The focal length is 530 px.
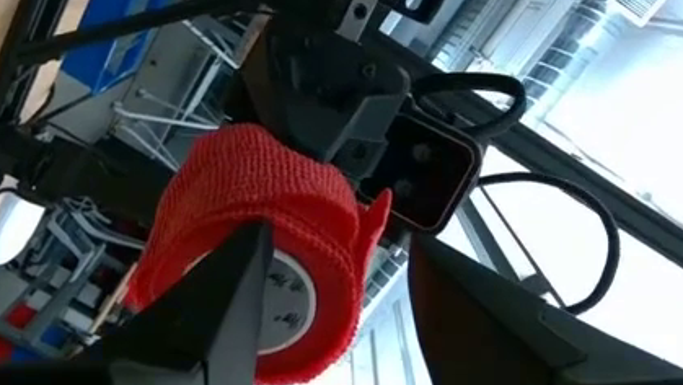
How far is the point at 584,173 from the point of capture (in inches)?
24.41

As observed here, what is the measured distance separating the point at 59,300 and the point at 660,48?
14.075 feet

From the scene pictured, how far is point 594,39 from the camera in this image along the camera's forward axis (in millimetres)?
3766

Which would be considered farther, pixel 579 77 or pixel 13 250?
pixel 579 77

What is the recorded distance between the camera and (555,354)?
6.4 centimetres

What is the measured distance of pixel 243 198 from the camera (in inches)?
4.30

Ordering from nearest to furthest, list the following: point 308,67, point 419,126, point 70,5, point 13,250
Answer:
point 308,67 < point 419,126 < point 70,5 < point 13,250

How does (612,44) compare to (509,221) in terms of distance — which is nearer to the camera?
(509,221)

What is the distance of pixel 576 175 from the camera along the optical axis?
0.62m

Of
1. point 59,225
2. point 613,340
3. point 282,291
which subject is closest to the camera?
point 613,340

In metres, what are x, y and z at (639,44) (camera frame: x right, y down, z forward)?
(1.968, -0.986, 3.639)

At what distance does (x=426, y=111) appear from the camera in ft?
0.78

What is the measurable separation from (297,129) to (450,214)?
113 millimetres

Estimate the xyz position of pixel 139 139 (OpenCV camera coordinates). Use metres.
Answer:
(-2.083, -0.544, 5.217)

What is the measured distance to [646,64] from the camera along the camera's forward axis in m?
3.50

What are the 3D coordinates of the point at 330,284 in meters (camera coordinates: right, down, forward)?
(-0.003, 0.019, 0.110)

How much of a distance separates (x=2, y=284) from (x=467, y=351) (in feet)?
14.10

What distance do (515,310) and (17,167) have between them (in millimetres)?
709

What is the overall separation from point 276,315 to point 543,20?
4533mm

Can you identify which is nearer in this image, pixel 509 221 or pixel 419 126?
pixel 419 126

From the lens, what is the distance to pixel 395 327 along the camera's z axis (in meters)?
4.29

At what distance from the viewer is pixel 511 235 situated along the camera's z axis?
2.43 m

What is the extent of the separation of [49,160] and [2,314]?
3.45 m
